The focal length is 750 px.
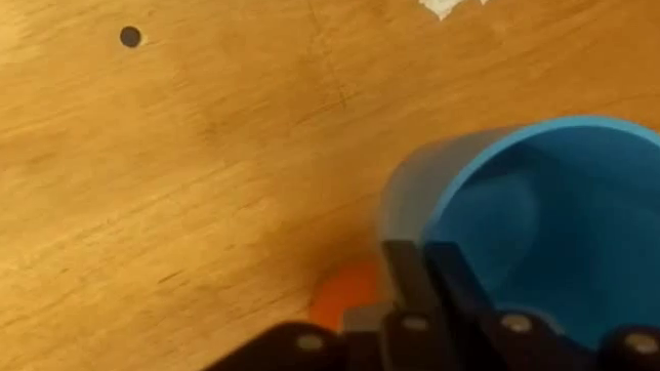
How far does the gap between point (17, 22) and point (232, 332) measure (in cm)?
17.3

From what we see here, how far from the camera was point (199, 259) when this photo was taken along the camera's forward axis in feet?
1.162

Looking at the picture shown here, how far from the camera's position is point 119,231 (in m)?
0.341

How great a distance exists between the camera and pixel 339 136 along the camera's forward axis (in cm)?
36.2

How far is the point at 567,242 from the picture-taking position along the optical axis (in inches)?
9.00

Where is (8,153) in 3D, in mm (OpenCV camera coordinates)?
(-140, -14, 320)

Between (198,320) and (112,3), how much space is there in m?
0.152

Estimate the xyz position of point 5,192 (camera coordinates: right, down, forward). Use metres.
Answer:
(-0.143, 0.003, 0.323)

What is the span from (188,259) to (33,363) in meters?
0.086

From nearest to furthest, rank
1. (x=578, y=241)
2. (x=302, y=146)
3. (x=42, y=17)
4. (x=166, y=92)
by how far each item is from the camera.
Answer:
(x=578, y=241) → (x=42, y=17) → (x=166, y=92) → (x=302, y=146)

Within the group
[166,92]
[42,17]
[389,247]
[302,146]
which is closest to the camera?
[389,247]

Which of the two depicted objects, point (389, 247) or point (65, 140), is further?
point (65, 140)

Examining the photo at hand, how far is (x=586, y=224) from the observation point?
22.2 cm

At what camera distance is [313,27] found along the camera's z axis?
0.348 metres

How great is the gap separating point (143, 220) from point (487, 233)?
169 mm

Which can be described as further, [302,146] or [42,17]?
[302,146]

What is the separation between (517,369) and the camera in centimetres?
11.4

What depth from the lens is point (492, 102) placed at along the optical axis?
381mm

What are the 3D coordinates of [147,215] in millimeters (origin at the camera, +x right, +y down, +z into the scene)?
(-85, 14, 343)

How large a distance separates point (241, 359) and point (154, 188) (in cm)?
23.8

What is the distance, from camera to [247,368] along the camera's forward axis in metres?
0.111

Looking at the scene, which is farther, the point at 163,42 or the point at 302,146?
the point at 302,146

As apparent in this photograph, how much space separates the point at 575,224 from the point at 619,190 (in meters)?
0.023
